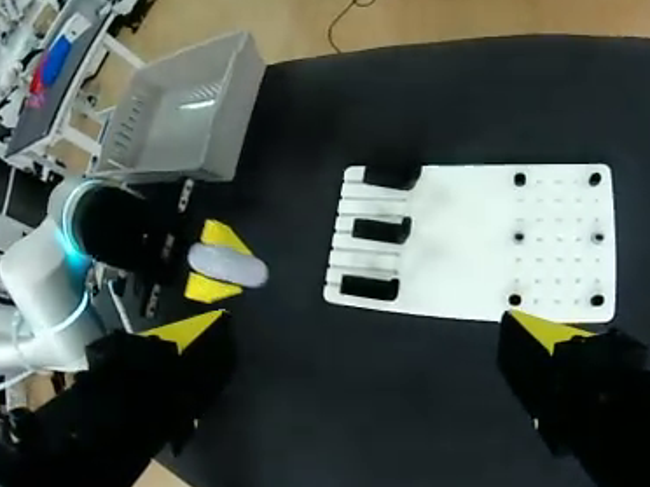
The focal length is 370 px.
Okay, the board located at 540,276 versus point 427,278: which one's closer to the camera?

The board located at 540,276

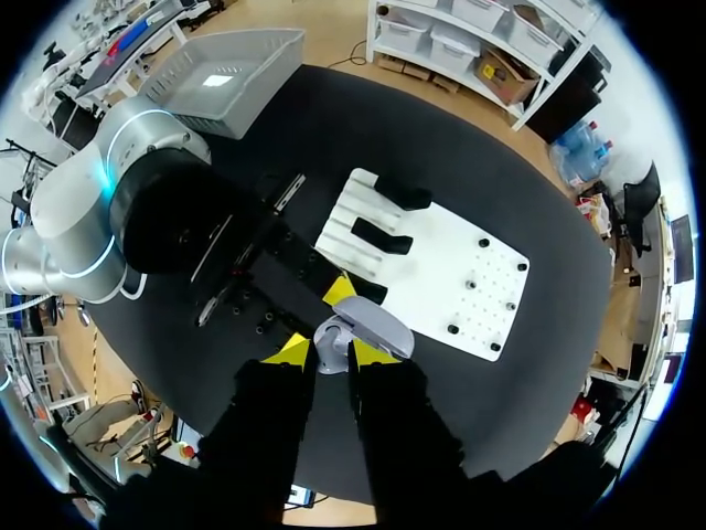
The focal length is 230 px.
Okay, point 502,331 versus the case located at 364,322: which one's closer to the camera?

The case located at 364,322

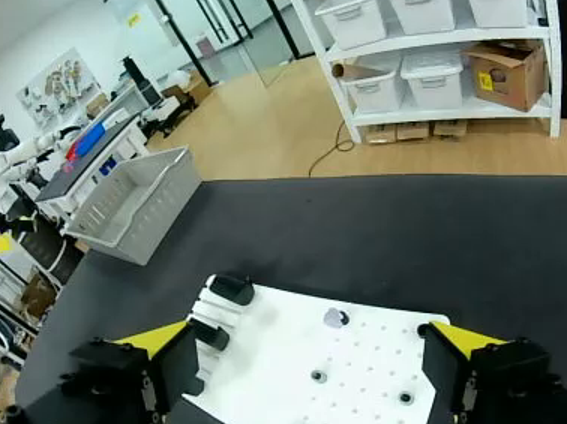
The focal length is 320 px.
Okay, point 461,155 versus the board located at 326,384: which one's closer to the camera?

The board located at 326,384

